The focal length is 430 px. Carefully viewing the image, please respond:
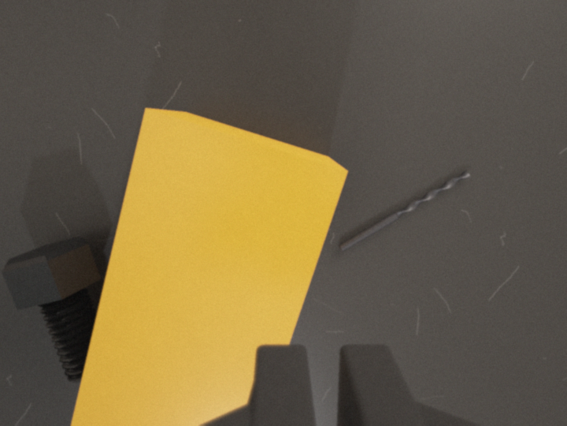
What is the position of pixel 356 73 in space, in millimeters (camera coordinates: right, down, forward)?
(30, -57, 176)

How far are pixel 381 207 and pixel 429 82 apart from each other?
0.06m

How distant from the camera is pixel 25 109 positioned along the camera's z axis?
0.18 meters

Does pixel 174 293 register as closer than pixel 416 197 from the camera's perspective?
Yes

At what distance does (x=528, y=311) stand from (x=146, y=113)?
0.613ft

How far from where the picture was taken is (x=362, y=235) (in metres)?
0.19

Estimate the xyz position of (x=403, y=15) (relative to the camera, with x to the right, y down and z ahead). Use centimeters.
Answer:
(4.8, -7.9, 17.2)

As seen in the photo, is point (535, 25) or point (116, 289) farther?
point (535, 25)

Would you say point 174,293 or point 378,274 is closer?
point 174,293

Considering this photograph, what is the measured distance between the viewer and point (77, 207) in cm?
18.7

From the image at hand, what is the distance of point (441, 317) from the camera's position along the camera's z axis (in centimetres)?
19.9

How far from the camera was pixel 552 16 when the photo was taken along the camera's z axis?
0.17 m

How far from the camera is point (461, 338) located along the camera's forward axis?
202 mm

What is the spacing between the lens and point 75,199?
18.6 centimetres

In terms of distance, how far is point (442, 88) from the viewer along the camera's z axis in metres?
0.18

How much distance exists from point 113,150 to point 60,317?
71 millimetres

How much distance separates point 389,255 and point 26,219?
0.16 meters
